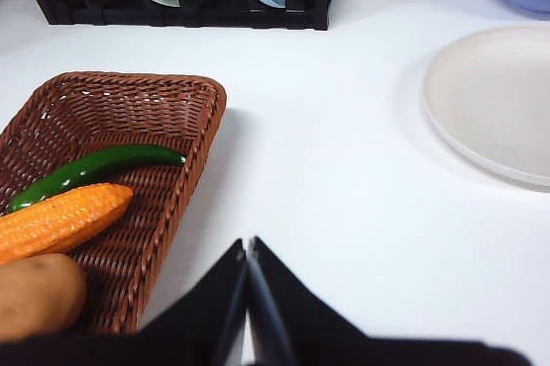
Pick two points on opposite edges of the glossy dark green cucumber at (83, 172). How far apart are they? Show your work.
Physical size ~ 12.6 cm
Edges: (25, 189), (171, 149)
Size in pixels = sqrt((171 - 25)**2 + (189 - 149)**2) = 151 px
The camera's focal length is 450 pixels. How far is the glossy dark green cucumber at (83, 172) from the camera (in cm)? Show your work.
Depth = focal length * physical size / size in pixels = 450 * 12.6 / 151 = 37.5 cm
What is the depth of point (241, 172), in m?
0.426
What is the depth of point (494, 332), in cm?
29.9
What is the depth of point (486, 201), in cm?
36.4
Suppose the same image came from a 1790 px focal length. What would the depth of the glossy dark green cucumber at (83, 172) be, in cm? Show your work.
Depth = focal length * physical size / size in pixels = 1790 * 12.6 / 151 = 149.4 cm
